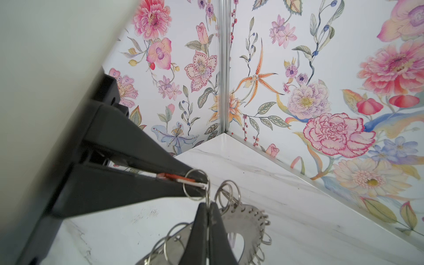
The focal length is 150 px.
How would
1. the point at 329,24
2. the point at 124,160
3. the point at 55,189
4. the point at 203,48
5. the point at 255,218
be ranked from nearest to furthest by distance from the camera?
the point at 55,189 → the point at 124,160 → the point at 255,218 → the point at 329,24 → the point at 203,48

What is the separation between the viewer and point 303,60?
44.9 centimetres

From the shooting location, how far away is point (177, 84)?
23.51 inches

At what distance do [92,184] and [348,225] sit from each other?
555 mm

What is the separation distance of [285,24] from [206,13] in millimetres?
293

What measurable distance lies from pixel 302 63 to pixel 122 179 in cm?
54.7

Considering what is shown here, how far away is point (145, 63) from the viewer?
0.504 meters

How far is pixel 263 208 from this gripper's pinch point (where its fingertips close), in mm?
404

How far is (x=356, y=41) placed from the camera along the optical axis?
35.4 cm

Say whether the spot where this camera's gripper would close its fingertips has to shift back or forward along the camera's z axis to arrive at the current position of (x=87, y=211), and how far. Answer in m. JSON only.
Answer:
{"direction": "back", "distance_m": 0.030}

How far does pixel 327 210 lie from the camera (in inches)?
16.09

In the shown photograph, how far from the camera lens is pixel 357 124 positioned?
1.293 feet

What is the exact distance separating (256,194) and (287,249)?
0.141m

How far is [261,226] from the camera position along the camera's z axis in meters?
0.155

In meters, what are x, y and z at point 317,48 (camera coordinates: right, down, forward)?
(0.311, -0.203, 0.416)

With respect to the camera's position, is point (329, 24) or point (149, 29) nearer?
point (329, 24)

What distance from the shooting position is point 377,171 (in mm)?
388

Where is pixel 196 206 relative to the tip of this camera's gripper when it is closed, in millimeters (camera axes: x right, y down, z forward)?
(-29, 173, 341)

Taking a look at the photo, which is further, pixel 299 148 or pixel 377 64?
pixel 299 148

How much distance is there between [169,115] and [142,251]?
419mm

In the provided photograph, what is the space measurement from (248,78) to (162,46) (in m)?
0.353

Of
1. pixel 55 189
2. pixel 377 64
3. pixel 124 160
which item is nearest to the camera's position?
pixel 55 189

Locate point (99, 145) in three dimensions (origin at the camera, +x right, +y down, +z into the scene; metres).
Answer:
(-0.051, 0.009, 0.071)

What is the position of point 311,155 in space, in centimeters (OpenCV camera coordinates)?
(36.0, 9.7, 50.6)

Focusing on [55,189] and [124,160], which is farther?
[124,160]

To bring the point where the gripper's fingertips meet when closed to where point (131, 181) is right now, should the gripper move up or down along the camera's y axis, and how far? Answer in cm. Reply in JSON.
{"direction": "up", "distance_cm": 2.3}

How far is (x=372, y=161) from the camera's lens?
39.1 cm
